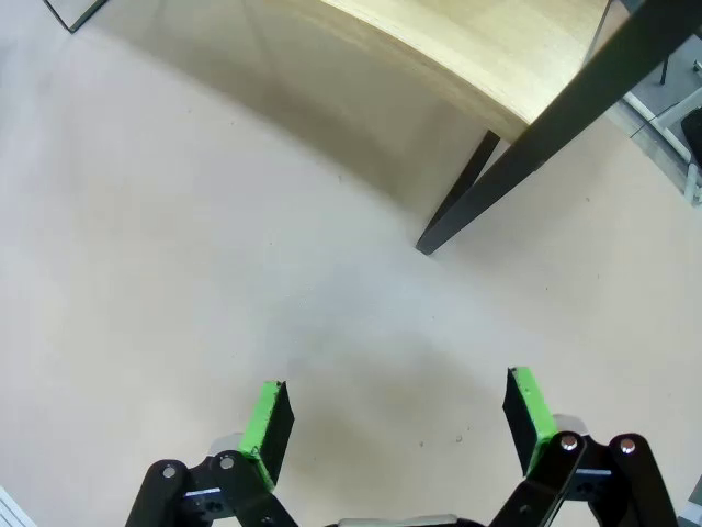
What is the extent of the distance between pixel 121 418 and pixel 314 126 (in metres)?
0.25

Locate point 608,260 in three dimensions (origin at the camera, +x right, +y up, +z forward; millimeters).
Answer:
(203, 8, 266)

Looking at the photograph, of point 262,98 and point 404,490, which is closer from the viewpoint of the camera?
point 404,490

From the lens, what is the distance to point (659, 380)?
0.26 m

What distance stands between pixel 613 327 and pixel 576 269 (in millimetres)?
58

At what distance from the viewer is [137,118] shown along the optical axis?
0.26 m

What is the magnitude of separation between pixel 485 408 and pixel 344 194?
0.17m

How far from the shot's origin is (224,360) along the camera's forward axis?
0.798 feet

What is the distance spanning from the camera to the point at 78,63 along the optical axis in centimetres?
27.0

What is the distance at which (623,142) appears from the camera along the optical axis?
284 mm

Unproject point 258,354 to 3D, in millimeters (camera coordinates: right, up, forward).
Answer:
(-60, -53, 245)

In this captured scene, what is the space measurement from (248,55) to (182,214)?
0.456ft

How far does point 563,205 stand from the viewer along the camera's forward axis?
27.1 cm

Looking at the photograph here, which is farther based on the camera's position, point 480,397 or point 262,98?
point 262,98

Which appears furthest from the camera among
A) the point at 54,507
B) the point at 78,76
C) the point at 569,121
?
the point at 78,76

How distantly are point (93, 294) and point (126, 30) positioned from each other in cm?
24.5

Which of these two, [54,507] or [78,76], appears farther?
[78,76]

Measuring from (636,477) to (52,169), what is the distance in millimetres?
396

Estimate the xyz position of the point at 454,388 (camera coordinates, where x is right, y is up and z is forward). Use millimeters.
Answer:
(68, -77, 248)

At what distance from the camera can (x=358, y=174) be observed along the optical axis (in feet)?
0.87

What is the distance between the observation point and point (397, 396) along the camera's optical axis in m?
0.25

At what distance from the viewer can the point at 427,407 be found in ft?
0.81

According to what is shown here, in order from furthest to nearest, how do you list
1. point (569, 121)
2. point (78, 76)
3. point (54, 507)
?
point (78, 76) → point (54, 507) → point (569, 121)
